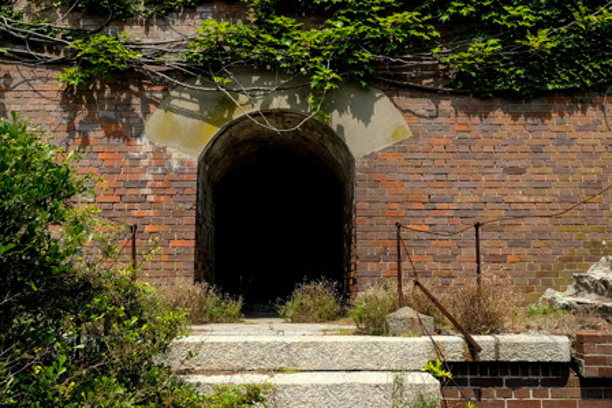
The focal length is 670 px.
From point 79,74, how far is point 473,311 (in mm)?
5142

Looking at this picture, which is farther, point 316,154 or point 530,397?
point 316,154

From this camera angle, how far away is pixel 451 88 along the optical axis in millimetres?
7977

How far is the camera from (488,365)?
5.25 m

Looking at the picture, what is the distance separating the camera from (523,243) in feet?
25.3

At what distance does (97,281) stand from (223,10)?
4684 mm

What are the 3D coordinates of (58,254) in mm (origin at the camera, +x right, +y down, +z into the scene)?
(-1400, 286, 3791)

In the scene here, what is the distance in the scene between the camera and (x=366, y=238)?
7.76 meters

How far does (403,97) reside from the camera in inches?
314

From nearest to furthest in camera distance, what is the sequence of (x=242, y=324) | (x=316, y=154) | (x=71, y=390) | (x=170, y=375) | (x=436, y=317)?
1. (x=71, y=390)
2. (x=170, y=375)
3. (x=436, y=317)
4. (x=242, y=324)
5. (x=316, y=154)

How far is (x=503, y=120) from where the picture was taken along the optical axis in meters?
7.96

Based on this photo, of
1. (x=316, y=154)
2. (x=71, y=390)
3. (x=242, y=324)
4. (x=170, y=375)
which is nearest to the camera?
(x=71, y=390)

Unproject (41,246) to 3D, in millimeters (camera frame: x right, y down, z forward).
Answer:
(-1472, 237, 3740)

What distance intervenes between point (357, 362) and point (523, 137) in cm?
407

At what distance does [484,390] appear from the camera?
17.1 feet

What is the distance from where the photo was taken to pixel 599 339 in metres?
5.27

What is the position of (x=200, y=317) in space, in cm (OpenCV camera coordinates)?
(-112, 120, 709)

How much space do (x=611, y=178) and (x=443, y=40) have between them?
100 inches

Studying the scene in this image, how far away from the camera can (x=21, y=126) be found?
4028mm

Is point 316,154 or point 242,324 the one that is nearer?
point 242,324

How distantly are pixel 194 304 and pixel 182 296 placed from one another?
164mm

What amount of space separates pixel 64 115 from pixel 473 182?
4834mm

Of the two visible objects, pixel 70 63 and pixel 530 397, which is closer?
pixel 530 397
